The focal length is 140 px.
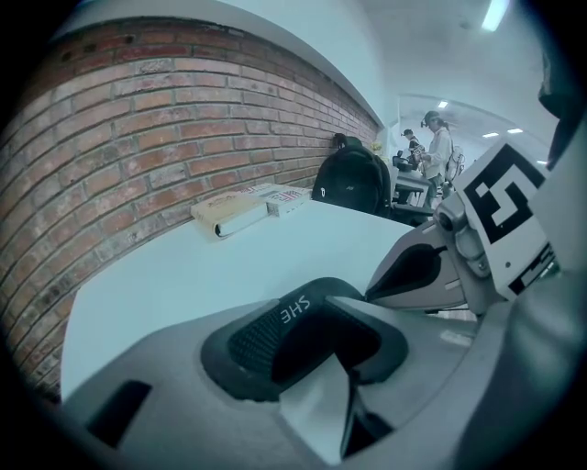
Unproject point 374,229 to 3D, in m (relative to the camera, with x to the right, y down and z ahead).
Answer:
(0.186, -0.007, 0.309)

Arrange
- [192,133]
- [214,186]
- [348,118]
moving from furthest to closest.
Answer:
[348,118] > [214,186] > [192,133]

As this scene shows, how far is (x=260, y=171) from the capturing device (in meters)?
0.553

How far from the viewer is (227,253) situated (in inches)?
10.16

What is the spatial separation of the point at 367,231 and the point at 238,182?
18.60 inches

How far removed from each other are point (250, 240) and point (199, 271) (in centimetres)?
12.1

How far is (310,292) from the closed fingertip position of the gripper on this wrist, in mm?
7

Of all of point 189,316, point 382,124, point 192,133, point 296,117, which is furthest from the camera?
point 382,124

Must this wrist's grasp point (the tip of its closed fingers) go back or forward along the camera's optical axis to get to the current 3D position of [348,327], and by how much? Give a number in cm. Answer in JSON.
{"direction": "back", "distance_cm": 4.2}

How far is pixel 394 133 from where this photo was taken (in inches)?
83.52

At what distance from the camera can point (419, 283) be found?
3.96 inches

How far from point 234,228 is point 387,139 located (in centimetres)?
290.6

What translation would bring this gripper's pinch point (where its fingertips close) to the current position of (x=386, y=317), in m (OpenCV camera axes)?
(0.036, -0.011, -0.054)

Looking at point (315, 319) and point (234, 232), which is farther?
point (234, 232)

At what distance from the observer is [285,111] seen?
1.739 feet

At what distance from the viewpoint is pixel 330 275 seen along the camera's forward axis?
209mm

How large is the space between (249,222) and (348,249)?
0.243 meters

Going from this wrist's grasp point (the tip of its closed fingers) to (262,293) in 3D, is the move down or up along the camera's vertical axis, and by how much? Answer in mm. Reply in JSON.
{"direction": "down", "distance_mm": 33}

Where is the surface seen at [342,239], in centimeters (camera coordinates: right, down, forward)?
(9.6, 1.3, 28.6)

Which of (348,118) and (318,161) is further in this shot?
(348,118)

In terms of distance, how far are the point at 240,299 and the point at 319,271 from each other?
12.7 centimetres

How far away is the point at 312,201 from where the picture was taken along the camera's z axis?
0.463 m

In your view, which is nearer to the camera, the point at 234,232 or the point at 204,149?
the point at 234,232

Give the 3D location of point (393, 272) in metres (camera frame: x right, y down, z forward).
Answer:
(0.106, 0.044, 0.133)

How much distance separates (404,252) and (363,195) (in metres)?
0.412

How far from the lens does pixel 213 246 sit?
10.88 inches

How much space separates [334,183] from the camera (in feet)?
1.761
